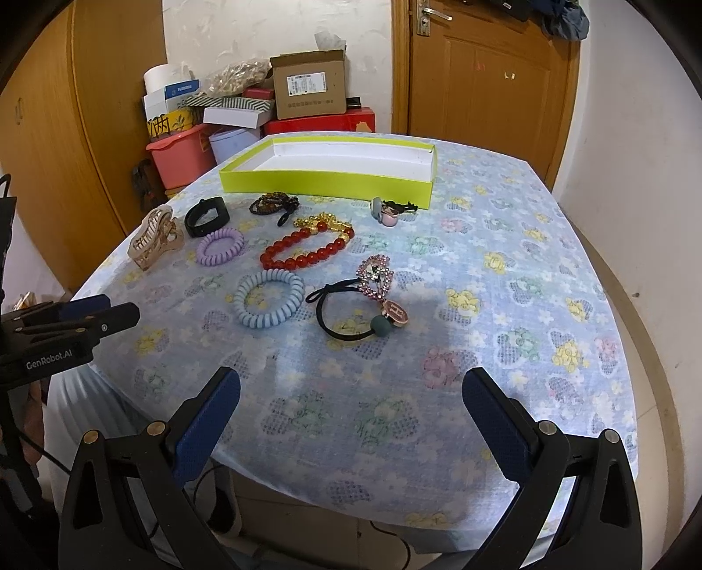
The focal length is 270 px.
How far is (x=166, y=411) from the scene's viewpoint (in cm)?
12.9

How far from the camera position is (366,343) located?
0.166 meters

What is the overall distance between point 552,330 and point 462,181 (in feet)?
0.812

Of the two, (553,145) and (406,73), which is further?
(553,145)

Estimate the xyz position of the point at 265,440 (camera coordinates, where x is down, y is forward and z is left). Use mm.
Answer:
(78, 123, 45)

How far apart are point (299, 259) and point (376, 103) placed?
39.67 inches

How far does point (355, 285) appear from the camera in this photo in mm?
198

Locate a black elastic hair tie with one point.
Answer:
[351,311]

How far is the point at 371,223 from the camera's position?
256mm

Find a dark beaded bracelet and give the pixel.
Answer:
(271,203)

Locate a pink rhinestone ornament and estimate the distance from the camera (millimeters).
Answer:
(377, 273), 202 millimeters

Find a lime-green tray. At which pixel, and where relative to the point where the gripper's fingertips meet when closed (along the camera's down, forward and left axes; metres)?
(324, 181), offset (-0.162, 0.152, 0.029)

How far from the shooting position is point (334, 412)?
0.448ft

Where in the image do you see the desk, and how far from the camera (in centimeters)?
[504, 228], 25.0 centimeters

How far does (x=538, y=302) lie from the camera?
0.593 ft

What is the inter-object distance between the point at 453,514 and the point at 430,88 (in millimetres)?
1177

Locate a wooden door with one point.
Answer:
(482, 79)

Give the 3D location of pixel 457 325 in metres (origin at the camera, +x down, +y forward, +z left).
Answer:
(0.022, 0.172, -0.073)

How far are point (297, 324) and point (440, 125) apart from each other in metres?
1.102

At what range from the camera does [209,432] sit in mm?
73

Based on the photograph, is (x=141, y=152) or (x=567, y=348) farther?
(x=141, y=152)

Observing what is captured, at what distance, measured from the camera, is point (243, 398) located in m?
0.141

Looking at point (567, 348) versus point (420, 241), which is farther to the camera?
point (420, 241)
